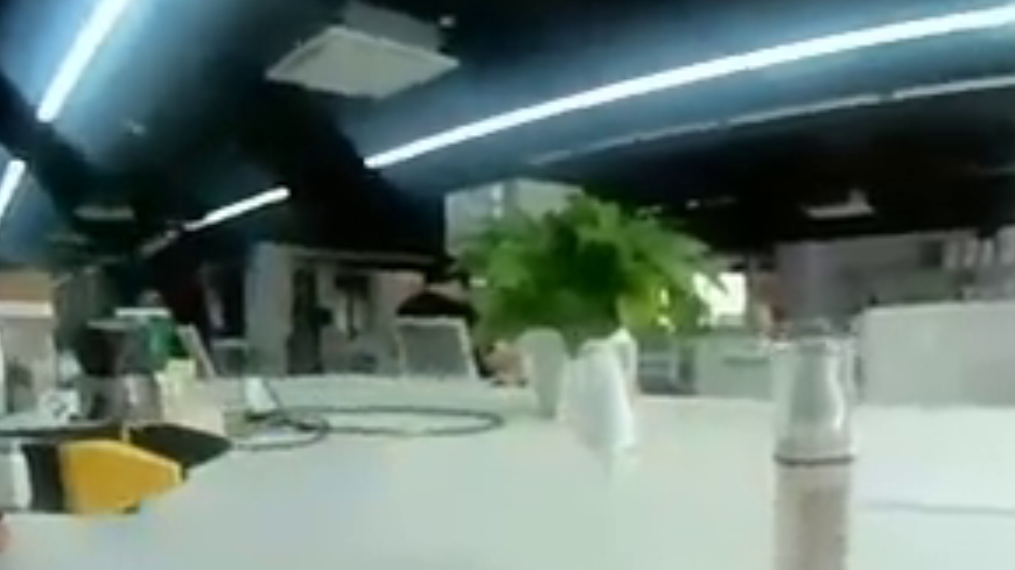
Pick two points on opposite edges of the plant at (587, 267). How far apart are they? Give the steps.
Real span ≈ 31.6 cm
Edge pixels: (474, 281), (703, 253)
Span in pixels = √((703 - 474)² + (281 - 253)²) = 231 px
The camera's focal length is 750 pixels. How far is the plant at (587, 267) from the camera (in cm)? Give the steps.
Depth = focal length × real span / span in pixels = 750 × 31.6 / 231 = 102.6 cm
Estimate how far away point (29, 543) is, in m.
0.321
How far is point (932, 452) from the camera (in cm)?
68.8
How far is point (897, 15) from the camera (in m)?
3.615
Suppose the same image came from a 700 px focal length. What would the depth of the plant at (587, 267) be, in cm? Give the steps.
Depth = focal length × real span / span in pixels = 700 × 31.6 / 231 = 95.8 cm
